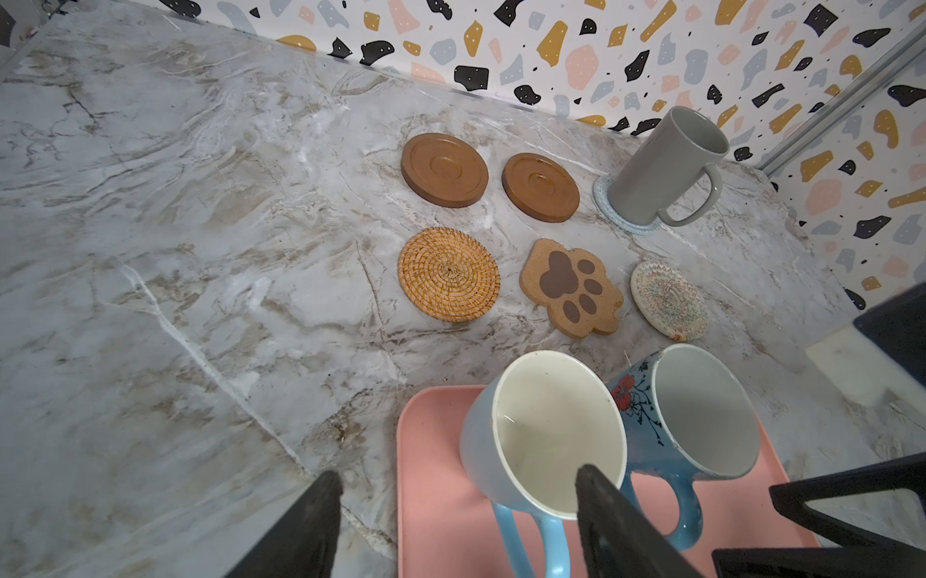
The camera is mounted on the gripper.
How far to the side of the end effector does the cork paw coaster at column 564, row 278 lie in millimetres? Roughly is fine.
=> 121 millimetres to the right
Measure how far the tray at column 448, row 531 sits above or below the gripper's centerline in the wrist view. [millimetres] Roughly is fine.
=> 153 millimetres down
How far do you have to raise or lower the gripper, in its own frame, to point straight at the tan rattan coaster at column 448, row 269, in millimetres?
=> 36 millimetres down
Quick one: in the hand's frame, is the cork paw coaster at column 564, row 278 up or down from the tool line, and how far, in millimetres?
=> 57 millimetres down
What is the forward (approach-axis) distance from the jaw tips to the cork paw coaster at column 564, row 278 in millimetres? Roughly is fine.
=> 276 millimetres
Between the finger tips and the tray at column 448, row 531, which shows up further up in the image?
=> the finger tips
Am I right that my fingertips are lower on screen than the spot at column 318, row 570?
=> no
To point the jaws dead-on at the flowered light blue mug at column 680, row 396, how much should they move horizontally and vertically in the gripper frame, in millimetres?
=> 172 millimetres to the right, 87 millimetres down
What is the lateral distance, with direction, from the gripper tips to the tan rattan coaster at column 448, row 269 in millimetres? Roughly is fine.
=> 9 millimetres to the left
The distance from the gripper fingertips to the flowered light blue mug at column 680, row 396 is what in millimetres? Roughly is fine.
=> 232 millimetres
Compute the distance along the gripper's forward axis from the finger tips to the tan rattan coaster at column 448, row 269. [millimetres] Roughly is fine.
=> 247 millimetres
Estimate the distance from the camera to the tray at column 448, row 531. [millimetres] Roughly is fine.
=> 231 millimetres
